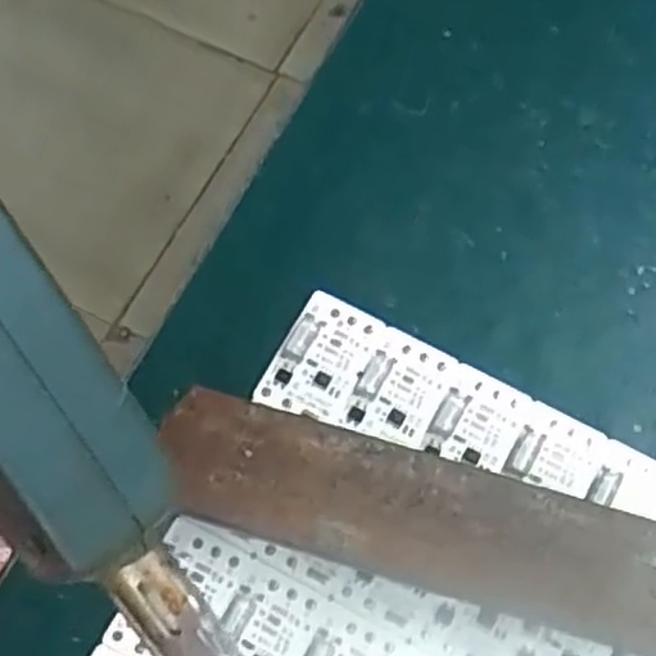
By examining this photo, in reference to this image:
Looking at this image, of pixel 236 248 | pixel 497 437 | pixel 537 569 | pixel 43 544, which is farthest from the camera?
pixel 236 248

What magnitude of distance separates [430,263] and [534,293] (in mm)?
35

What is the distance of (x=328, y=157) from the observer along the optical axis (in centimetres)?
29.3

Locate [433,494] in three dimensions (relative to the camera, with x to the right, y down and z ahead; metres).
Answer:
(0.029, 0.045, 0.225)

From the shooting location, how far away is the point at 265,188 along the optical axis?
28.9 centimetres

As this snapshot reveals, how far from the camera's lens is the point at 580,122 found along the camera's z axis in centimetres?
27.9

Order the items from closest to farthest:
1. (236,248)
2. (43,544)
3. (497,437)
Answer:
(43,544)
(497,437)
(236,248)

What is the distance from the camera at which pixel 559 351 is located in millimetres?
256

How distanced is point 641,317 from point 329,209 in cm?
10.8

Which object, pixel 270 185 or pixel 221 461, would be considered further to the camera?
pixel 270 185

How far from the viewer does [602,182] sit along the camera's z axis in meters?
0.276

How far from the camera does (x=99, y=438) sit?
158 mm

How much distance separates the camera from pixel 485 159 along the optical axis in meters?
0.281

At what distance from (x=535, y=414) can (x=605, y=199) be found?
0.259ft

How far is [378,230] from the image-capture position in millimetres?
278

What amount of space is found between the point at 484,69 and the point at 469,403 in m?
0.121

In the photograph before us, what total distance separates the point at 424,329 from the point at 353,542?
7.2 cm

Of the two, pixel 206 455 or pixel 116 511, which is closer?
pixel 116 511

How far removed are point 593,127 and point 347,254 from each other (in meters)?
0.093

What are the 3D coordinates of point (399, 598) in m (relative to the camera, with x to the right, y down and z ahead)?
(0.021, 0.078, 0.238)

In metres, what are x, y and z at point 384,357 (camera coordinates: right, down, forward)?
(0.018, 0.009, 0.261)

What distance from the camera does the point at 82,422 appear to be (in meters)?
0.157

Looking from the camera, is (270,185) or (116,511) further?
(270,185)
